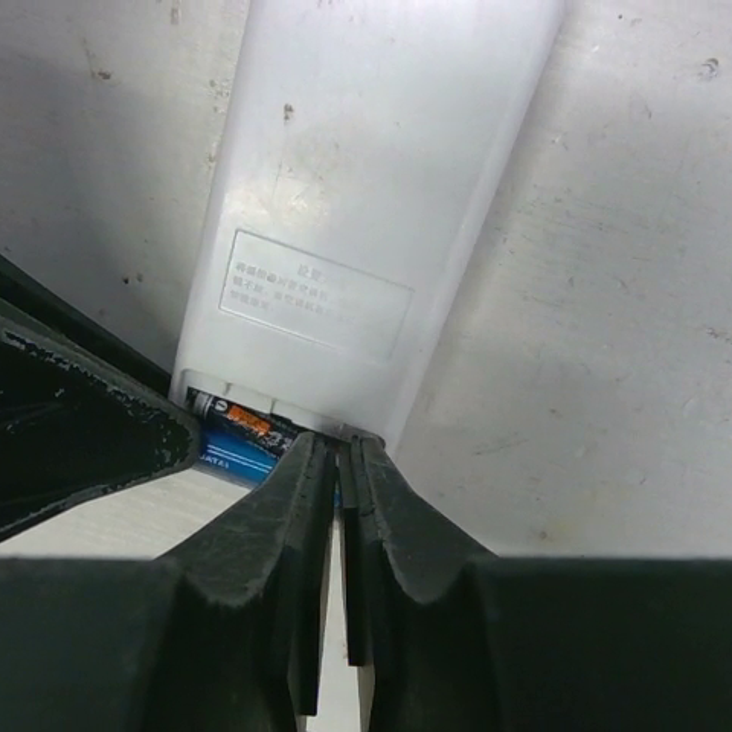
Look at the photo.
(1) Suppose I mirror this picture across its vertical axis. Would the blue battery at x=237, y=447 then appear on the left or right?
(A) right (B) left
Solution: A
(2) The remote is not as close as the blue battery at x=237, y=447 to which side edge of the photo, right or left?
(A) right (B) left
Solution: B
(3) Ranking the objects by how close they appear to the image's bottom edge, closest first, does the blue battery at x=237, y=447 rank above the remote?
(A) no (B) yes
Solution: B
